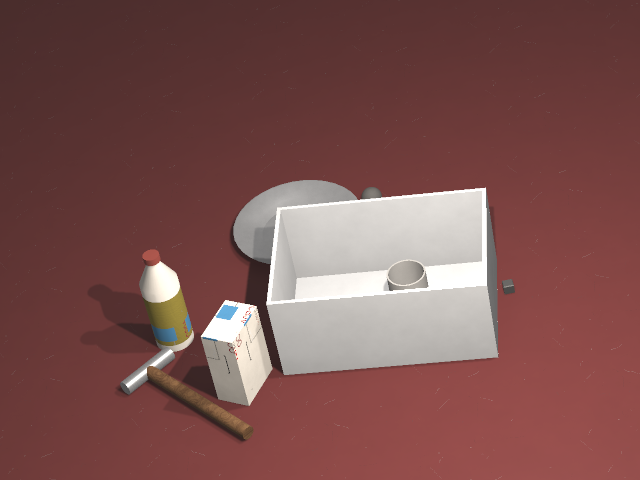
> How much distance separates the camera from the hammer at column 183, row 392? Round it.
Its depth is about 3.6 metres.
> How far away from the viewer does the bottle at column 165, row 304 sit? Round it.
Looks like 3.6 metres.
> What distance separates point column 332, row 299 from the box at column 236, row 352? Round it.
About 0.2 metres apart.
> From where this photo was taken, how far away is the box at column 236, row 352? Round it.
The box at column 236, row 352 sits about 3.5 metres away.
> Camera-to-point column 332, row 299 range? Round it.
3.5 metres from the camera.
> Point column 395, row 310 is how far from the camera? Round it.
3.5 metres.
